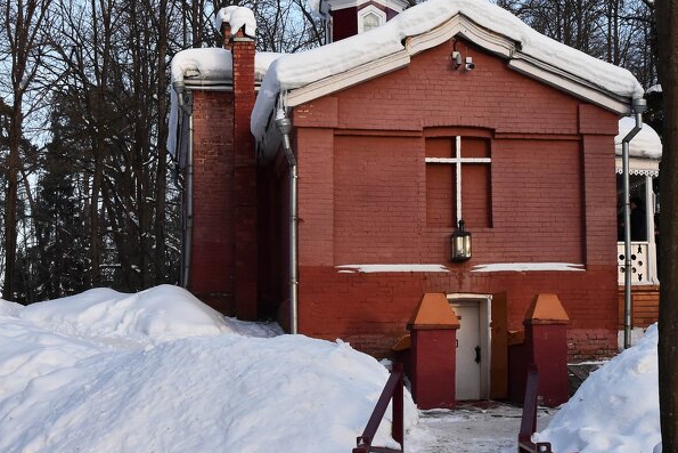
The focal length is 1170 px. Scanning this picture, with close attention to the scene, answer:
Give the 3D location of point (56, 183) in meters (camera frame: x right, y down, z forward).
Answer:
(-10.54, -1.64, 44.25)

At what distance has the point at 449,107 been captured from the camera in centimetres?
1778

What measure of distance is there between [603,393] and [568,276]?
250 inches

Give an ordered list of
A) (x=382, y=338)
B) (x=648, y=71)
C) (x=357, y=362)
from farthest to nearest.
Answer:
(x=648, y=71)
(x=382, y=338)
(x=357, y=362)

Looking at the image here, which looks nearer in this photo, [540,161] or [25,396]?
[25,396]

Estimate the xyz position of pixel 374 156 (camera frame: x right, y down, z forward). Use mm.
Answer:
(539, -1059, 17775)

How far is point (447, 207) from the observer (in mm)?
18020

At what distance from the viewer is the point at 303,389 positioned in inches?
457

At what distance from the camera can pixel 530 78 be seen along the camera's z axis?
710 inches

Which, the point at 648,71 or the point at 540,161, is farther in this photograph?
the point at 648,71

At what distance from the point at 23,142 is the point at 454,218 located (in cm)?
1835

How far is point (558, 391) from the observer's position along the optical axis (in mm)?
15067

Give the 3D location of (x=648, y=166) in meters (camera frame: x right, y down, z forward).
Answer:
(6.16, -1.20, 23.00)

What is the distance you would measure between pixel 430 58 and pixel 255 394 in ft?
25.8

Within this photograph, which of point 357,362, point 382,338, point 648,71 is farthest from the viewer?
point 648,71

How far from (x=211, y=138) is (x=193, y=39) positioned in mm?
11794

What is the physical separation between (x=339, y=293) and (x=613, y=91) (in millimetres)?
5308

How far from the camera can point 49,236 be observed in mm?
46035

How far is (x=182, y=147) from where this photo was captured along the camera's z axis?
23669 mm

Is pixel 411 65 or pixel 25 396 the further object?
pixel 411 65

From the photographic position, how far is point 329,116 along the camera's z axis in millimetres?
17505

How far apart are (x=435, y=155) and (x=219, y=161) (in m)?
5.02

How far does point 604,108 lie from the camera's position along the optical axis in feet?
59.8
